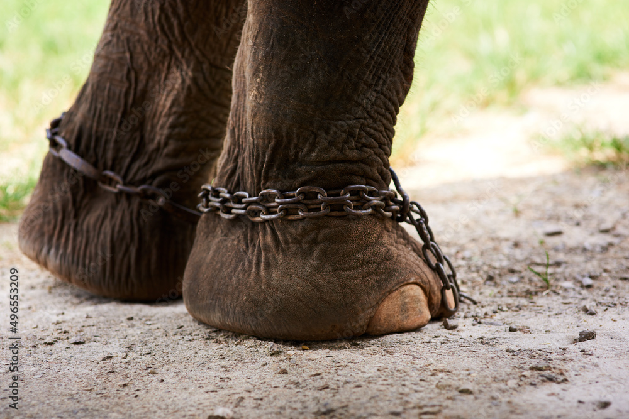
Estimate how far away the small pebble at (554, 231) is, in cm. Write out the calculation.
Edge pixels: (543, 233), (562, 230)
True span ≈ 3.3 cm
Apparent span = √((562 − 543)² + (233 − 230)²) = 19 px
Focal length ≈ 2140 px
Depth = focal length × true span / apparent span = 2140 × 3.3 / 19 = 371.7 cm
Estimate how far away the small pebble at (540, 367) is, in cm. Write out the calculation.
Edge pixels: (529, 368), (551, 367)
True span ≈ 3.1 cm
Apparent span = √((551 − 529)² + (368 − 367)²) = 22 px
Depth = focal length × true span / apparent span = 2140 × 3.1 / 22 = 301.5 cm
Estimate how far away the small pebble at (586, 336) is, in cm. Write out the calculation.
Edge pixels: (577, 339), (596, 335)
True span ≈ 2.8 cm
Apparent span = √((596 − 577)² + (339 − 335)²) = 19 px
Depth = focal length × true span / apparent span = 2140 × 2.8 / 19 = 315.4 cm
